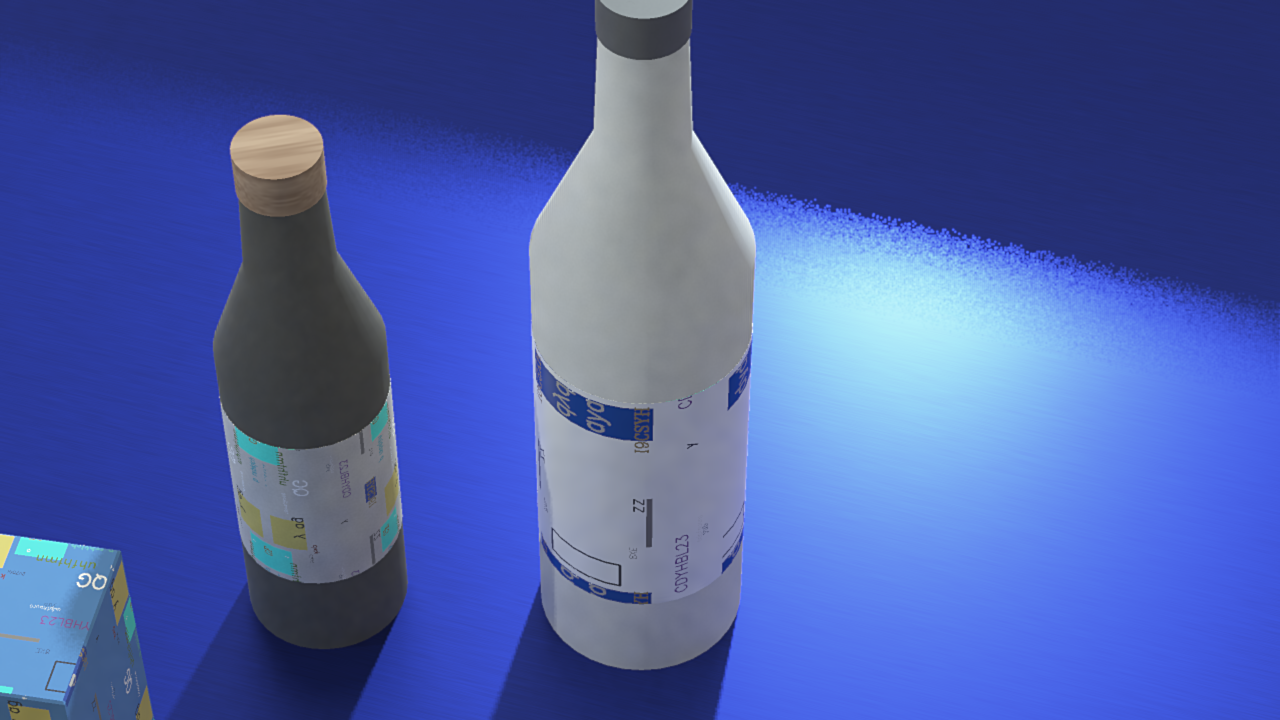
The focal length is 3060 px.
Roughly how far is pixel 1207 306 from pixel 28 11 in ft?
1.77

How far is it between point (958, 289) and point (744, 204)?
0.330ft

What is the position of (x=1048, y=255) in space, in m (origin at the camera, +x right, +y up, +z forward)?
(0.171, 0.044, 1.279)

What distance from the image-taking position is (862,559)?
117.0 cm

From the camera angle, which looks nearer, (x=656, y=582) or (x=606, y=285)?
(x=606, y=285)

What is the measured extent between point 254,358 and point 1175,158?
1.534ft

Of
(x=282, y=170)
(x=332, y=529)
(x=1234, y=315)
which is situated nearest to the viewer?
(x=282, y=170)

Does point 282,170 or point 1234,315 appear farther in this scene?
point 1234,315

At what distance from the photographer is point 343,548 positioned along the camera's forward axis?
3.608 feet

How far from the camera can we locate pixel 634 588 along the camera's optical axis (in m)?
1.10

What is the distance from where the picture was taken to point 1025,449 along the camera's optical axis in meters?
1.21

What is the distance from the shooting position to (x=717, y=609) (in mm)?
1128

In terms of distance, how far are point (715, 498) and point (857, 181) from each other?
0.889 feet

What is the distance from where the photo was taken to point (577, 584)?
110.9 cm

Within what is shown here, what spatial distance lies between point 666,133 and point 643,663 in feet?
0.82

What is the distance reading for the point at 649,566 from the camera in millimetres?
1089

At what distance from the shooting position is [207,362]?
123.7 cm

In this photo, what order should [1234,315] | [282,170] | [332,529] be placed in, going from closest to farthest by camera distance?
[282,170]
[332,529]
[1234,315]

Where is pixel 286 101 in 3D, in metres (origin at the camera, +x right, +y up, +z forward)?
(-0.155, 0.113, 1.340)

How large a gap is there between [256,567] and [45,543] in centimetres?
15.6

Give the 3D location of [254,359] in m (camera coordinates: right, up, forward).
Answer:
(-0.130, 0.000, 1.034)

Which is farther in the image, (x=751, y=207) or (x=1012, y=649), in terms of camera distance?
(x=751, y=207)

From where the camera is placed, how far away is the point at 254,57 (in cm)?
135.9
